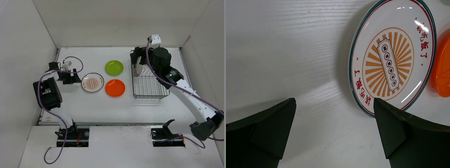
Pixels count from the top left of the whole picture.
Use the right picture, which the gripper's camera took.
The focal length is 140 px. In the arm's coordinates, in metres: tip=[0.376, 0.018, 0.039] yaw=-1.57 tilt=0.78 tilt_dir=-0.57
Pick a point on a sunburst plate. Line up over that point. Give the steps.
Sunburst plate: at (392, 57)
Going straight down, the gripper lands at: (323, 93)
Gap right in the picture ≈ 0.113 m
Gap up in the picture ≈ 0.042 m
Picture right, in the arm's axes = (cos(yaw), sin(yaw)) = (cos(-1.57), sin(-1.57)) = (0.001, -1.000)
Picture up, in the arm's axes = (-sin(yaw), cos(yaw)) = (1.000, 0.001)
Move = gap right * picture right + gap up * picture up = 0.113 * (0.001, -1.000) + 0.042 * (1.000, 0.001) = (0.042, -0.113) m
New position = tip + move = (0.376, 0.018) + (0.042, -0.113) = (0.418, -0.095) m
Length of the move = sqrt(0.042^2 + (-0.113)^2) = 0.121 m
Lined up before the move (within 0.02 m)? 0.121 >= 0.02, so no
